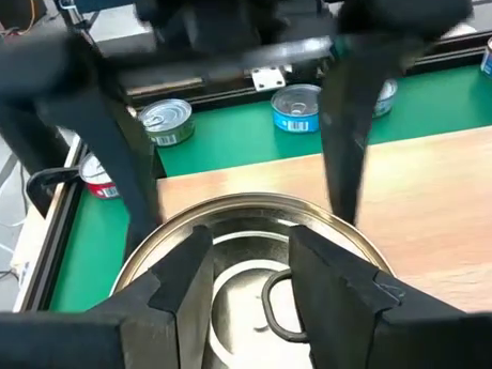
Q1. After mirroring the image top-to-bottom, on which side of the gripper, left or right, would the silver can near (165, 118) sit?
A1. left

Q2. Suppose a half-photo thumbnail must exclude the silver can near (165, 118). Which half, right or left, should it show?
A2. right

